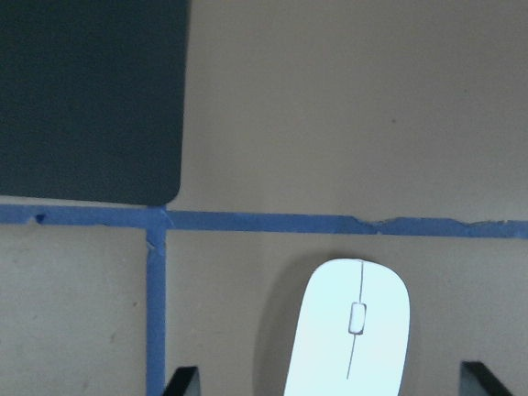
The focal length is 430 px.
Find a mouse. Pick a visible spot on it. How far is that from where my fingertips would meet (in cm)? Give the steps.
Where the fingertips would meet: at (326, 373), depth: about 16.0 cm
Mouse: at (349, 352), depth: about 21.1 cm
Forward = object depth - fingertip depth = 21.1 - 16.0 = 5.1 cm
Right of the fingertips: about 1.5 cm
Down from the fingertips: about 0.8 cm
Total distance = sqrt(forward^2 + right^2 + down^2) = sqrt(5.1^2 + 1.5^2 + 0.8^2) = 5.4 cm
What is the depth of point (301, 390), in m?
0.212
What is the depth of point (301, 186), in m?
0.221
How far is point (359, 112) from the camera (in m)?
0.217
